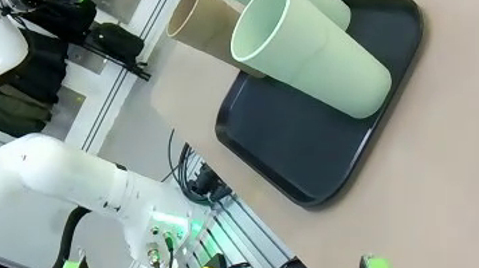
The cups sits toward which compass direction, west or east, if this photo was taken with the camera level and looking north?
east
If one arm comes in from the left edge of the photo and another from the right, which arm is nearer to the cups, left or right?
right
